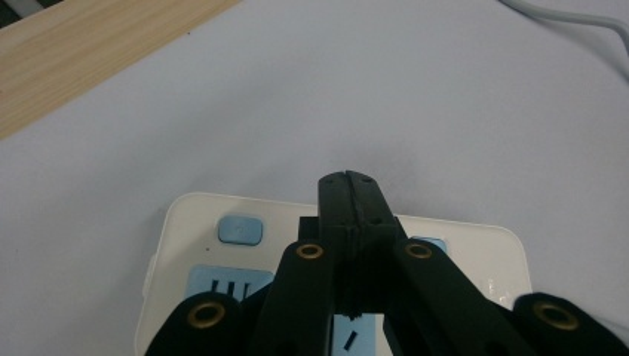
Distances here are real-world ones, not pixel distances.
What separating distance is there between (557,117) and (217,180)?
0.239m

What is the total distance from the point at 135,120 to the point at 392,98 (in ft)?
0.520

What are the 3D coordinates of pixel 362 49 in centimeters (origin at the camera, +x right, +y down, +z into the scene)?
(3.4, -9.1, 22.8)

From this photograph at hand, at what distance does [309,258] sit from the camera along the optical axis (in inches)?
2.75

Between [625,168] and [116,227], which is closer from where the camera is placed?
[116,227]

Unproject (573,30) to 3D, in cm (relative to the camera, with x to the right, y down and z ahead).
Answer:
(21.8, -12.5, 26.9)

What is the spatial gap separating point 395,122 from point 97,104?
178 millimetres

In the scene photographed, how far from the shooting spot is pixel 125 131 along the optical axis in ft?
0.586

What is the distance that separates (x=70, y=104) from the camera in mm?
179

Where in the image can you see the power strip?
[475,248]

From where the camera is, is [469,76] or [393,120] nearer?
[393,120]

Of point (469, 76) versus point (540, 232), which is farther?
point (469, 76)

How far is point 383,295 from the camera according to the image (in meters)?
0.081

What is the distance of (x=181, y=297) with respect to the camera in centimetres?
12.4

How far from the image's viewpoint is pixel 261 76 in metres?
0.206

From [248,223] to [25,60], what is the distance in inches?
7.82

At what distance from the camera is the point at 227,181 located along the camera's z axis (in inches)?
6.96

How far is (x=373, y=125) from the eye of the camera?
0.205 metres

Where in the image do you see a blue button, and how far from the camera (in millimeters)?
[241,229], 136 millimeters
